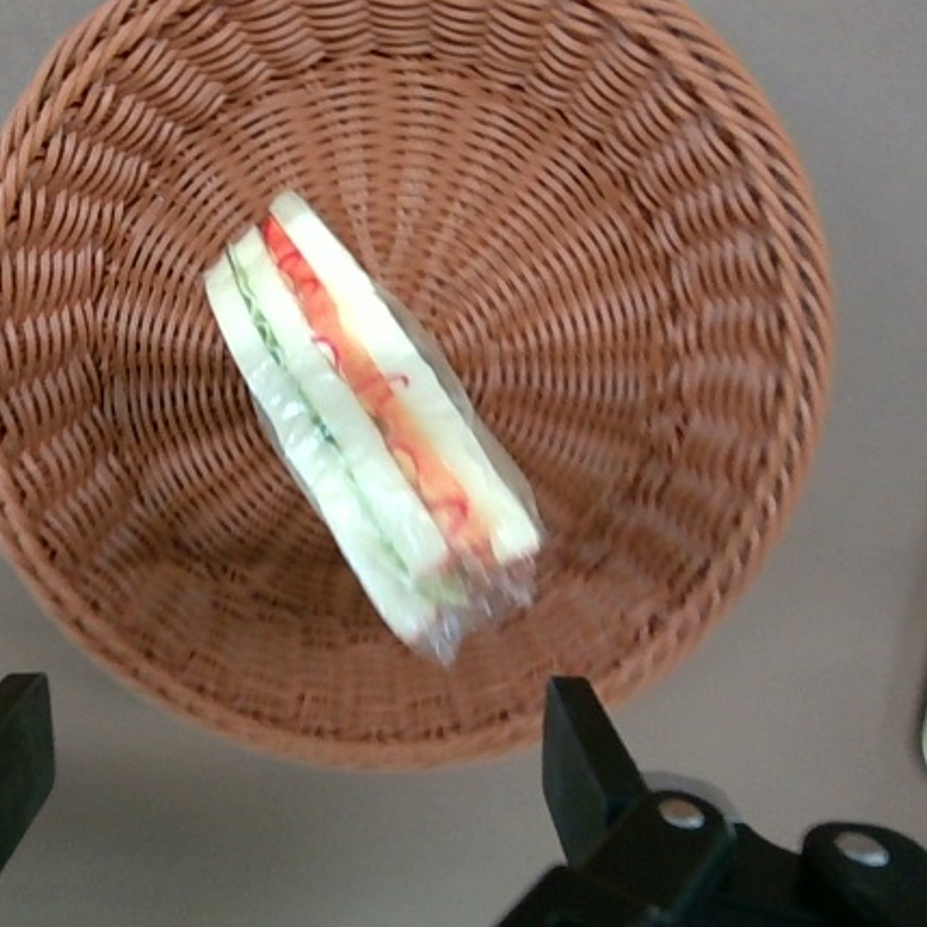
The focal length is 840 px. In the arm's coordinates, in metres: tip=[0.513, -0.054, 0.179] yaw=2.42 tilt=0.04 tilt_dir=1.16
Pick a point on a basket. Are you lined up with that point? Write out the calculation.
Basket: pixel (536, 148)
Where the gripper would land: (328, 458)
Gap right in the picture ≈ 0.078 m
Gap up in the picture ≈ 0.118 m
Picture right, in the arm's axes = (cos(yaw), sin(yaw)) = (cos(2.42), sin(2.42)) = (-0.751, 0.661)
Picture up, in the arm's axes = (-sin(yaw), cos(yaw)) = (-0.661, -0.751)
Move = gap right × picture right + gap up × picture up = 0.078 × (-0.751, 0.661) + 0.118 × (-0.661, -0.751) = (-0.137, -0.037) m
New position = tip + move = (0.513, -0.054) + (-0.137, -0.037) = (0.376, -0.091) m
Length of the move = √((-0.137)² + (-0.037)²) = 0.142 m
Lined up (within 0.02 m)? 0.142 ≥ 0.02, so no
